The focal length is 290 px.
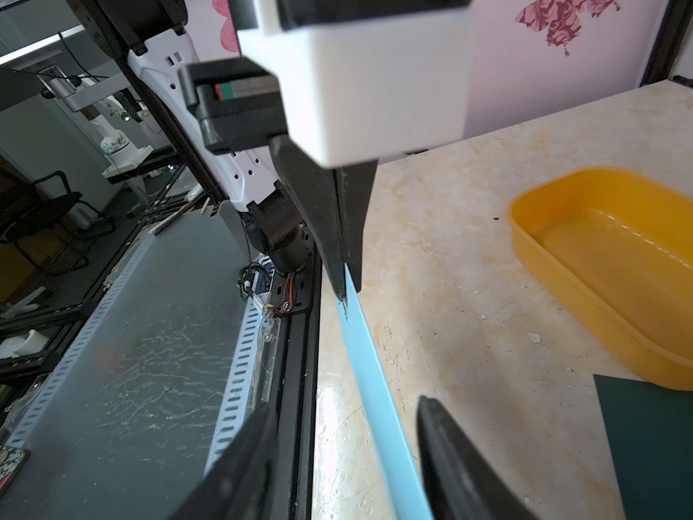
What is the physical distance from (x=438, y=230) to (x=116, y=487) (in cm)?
53.8

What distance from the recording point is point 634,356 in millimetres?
261

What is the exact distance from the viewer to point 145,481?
354mm

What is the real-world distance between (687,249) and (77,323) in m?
0.991

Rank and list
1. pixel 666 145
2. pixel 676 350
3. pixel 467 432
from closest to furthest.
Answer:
pixel 467 432 → pixel 676 350 → pixel 666 145

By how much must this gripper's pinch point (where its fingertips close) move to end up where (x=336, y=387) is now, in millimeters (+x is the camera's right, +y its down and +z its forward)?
(-13, 98, 266)

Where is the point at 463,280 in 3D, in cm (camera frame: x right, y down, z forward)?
(16.3, 2.6, 40.7)

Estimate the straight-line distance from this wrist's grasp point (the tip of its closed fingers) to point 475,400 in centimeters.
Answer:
26.7

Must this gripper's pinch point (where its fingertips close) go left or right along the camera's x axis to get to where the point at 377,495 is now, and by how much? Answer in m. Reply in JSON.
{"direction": "right", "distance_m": 0.029}

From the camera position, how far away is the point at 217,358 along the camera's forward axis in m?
0.441

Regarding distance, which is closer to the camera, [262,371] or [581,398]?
[581,398]

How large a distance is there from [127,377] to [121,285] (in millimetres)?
269

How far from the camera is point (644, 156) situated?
1.480 feet

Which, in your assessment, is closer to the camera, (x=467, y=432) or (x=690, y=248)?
(x=467, y=432)

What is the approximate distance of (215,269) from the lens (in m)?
0.592

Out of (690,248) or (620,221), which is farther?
(620,221)

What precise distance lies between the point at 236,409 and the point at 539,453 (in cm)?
33.5

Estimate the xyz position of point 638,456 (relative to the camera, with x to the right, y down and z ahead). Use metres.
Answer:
(0.245, 0.153, 0.249)

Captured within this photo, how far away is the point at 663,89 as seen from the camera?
54.0cm

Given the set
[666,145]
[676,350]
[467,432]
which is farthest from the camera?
[666,145]

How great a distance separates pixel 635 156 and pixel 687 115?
132mm

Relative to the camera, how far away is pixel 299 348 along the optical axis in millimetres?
415

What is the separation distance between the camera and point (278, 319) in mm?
456

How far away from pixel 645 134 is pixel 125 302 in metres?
1.008

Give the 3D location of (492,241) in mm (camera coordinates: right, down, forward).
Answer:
(218, -27, 435)

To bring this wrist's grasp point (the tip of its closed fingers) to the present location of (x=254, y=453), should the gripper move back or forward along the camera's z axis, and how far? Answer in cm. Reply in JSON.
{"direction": "back", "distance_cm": 1.7}

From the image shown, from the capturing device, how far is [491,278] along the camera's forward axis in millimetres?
395
